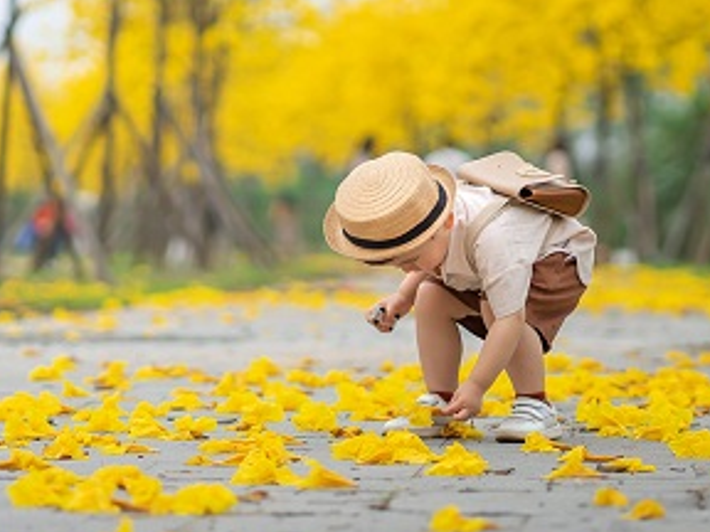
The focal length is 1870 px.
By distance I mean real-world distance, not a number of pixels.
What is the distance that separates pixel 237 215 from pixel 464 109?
14.6 metres

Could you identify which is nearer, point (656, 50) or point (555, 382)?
point (555, 382)

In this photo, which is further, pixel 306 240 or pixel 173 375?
pixel 306 240

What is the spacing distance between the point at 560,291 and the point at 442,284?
40cm

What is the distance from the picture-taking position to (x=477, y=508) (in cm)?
444

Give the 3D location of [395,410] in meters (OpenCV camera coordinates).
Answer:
(0.15, 0.52, 6.73)

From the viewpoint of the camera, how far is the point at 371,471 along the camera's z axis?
16.8 ft

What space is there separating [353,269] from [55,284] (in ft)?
41.9

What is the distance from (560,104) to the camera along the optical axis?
32.1m

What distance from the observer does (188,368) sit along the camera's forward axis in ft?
28.7

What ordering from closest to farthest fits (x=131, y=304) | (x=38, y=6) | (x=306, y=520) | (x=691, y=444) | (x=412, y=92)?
(x=306, y=520) → (x=691, y=444) → (x=131, y=304) → (x=38, y=6) → (x=412, y=92)

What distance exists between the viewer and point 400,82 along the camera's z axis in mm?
40453

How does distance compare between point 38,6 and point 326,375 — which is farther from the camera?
point 38,6

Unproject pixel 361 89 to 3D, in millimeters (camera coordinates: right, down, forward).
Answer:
(132, -3803, 40197)

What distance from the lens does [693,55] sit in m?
26.1

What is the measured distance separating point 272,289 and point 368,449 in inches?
559

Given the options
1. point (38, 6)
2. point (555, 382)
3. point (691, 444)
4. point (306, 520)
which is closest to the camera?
point (306, 520)

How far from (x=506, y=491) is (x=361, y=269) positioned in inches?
975

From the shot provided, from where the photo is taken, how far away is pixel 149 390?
25.5ft

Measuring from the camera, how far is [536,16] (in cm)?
2833

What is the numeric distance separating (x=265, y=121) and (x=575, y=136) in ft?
24.5

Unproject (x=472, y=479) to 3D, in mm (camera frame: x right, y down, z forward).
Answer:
(312, 567, 4979)

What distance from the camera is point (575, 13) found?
85.3 feet
